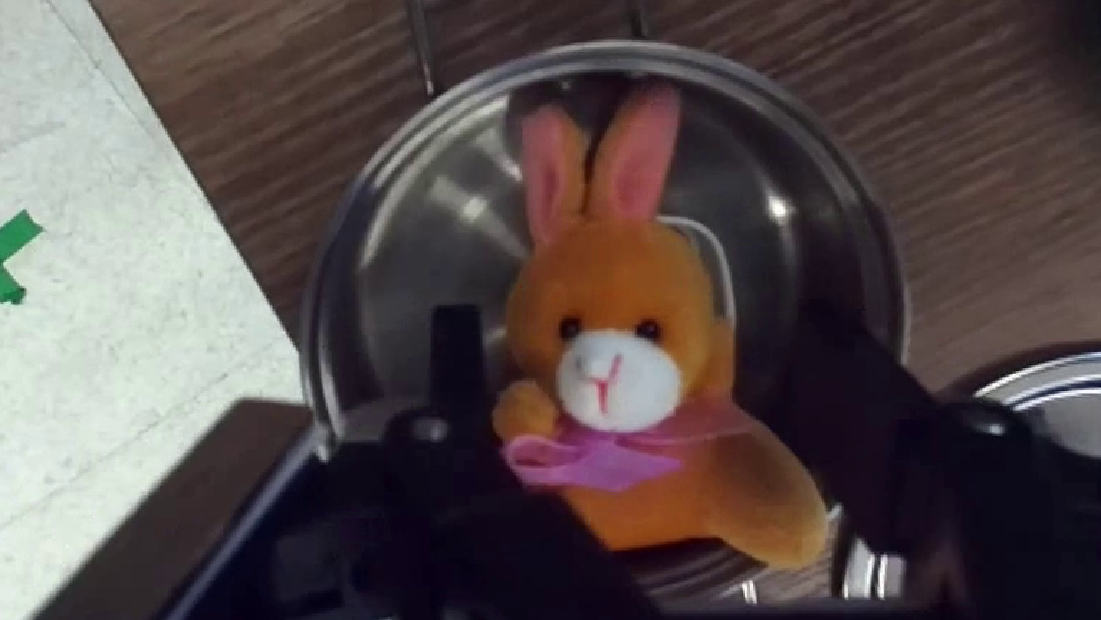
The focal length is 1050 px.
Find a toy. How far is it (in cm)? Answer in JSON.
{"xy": [625, 430], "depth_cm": 15.1}
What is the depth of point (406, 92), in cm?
18.8
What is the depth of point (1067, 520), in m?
0.103
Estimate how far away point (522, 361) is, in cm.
15.2
